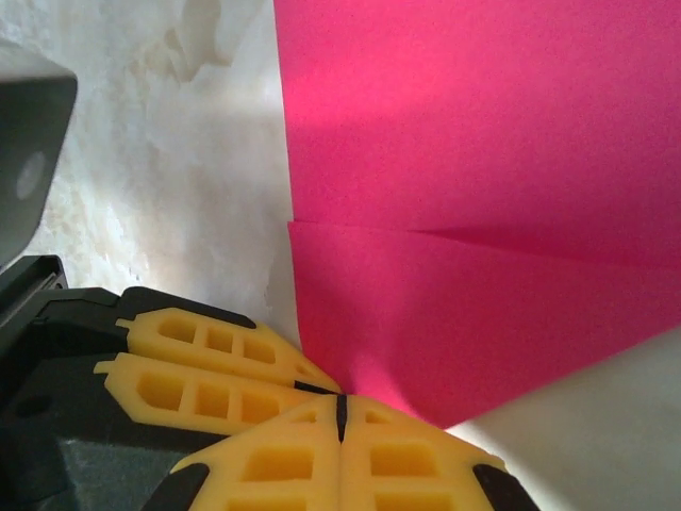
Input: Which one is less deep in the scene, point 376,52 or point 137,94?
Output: point 376,52
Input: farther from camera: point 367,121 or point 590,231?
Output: point 367,121
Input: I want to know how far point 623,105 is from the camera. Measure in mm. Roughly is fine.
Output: 65mm
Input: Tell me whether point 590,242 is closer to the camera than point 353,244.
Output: yes
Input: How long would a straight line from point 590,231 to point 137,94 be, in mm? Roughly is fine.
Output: 184mm
